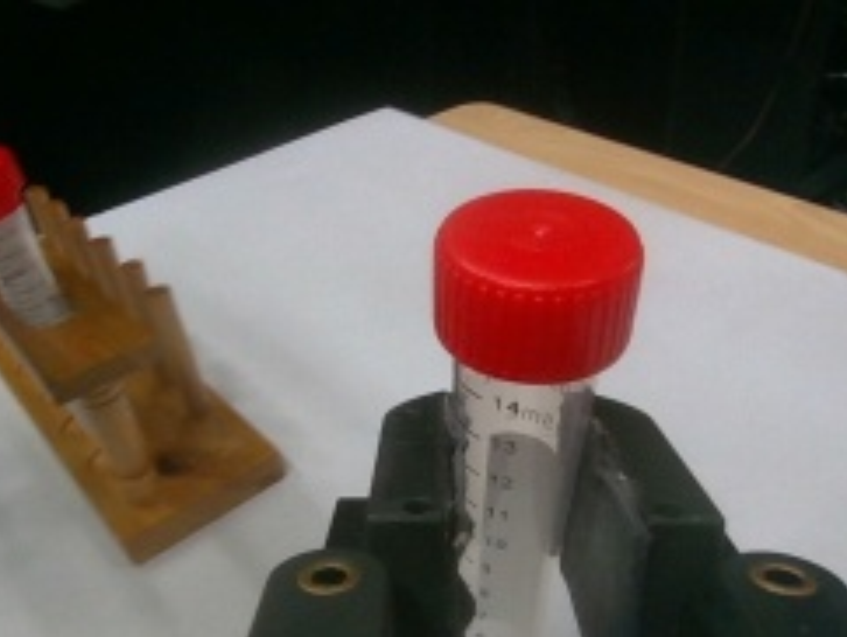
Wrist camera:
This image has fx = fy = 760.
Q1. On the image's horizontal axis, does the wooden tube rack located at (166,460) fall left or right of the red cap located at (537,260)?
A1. Left

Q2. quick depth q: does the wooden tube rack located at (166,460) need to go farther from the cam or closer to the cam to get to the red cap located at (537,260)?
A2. Closer

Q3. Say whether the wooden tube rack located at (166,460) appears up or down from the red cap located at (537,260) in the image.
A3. Down

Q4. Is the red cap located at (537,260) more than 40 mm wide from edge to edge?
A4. No

